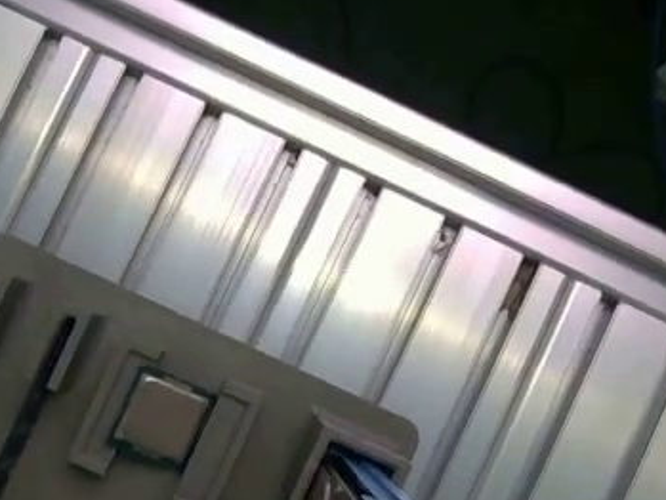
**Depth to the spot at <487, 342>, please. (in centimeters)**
35 cm

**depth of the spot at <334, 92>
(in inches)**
14 in

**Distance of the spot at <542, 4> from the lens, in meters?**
1.23 m

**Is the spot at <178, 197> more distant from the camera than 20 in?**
no

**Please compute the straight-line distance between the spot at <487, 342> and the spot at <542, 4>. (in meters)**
1.00 m

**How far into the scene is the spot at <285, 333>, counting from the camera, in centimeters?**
34 cm

